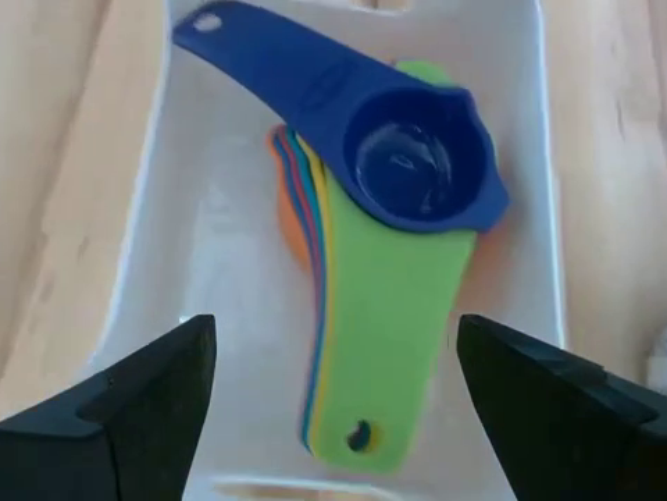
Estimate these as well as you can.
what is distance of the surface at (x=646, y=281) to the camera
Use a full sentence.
From the lens, the surface at (x=646, y=281) is about 25 cm away.

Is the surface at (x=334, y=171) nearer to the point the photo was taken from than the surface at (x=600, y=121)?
Yes.

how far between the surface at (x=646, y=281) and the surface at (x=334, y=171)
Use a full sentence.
The actual distance between the surface at (x=646, y=281) and the surface at (x=334, y=171) is close to 20 cm.

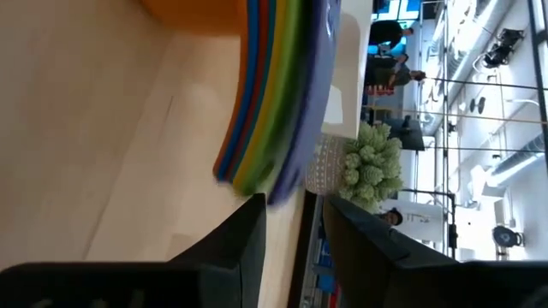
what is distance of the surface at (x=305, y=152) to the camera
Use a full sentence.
From the lens, the surface at (x=305, y=152) is about 10 cm away.

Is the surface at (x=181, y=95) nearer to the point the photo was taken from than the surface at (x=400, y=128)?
Yes.

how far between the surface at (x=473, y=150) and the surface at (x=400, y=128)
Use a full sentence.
The actual distance between the surface at (x=473, y=150) and the surface at (x=400, y=128) is close to 107 cm.

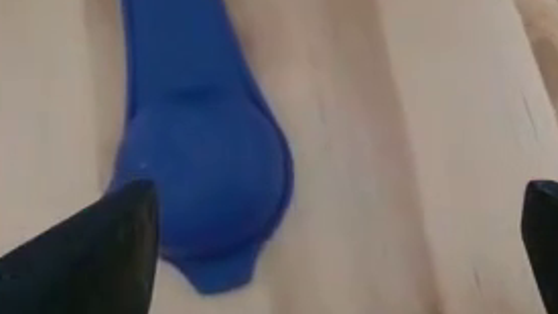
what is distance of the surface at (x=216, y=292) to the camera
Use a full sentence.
From the lens, the surface at (x=216, y=292) is about 20 cm away.

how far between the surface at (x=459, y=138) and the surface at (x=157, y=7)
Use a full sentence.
The actual distance between the surface at (x=459, y=138) and the surface at (x=157, y=7) is close to 11 cm.

